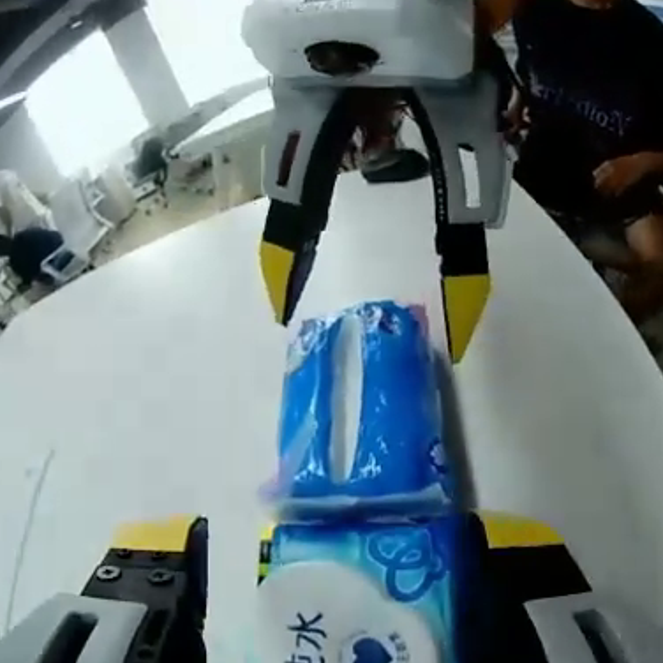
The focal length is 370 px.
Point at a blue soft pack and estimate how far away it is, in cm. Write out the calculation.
Pixel: (367, 355)
Edges: (280, 413), (440, 405)
Size in pixels = sqrt((440 - 280)^2 + (413 - 405)^2) = 160 px
Physical size: about 8.2 cm
Depth = focal length * physical size / size in pixels = 370 * 8.2 / 160 = 19.0 cm
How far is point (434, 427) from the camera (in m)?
0.169
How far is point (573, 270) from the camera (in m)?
0.261
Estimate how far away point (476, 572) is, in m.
0.075
